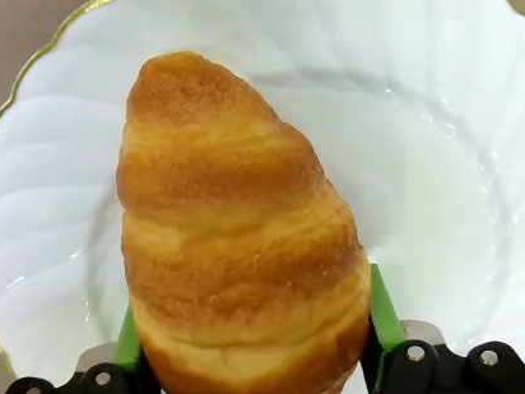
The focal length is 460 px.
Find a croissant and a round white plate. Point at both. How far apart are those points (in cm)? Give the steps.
Croissant: pixel (247, 270), depth ~ 10.1 cm
Round white plate: pixel (433, 100), depth ~ 11.9 cm
Offset in the image plane ~ 6.8 cm
Depth offset = 11.9 - 10.1 = 1.8 cm
Total distance = sqrt(offset in the image plane**2 + depth offset**2) = sqrt(6.8**2 + 1.8**2) = 7.0 cm
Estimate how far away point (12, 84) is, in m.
0.13
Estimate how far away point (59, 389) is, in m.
0.10
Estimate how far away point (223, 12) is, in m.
0.11
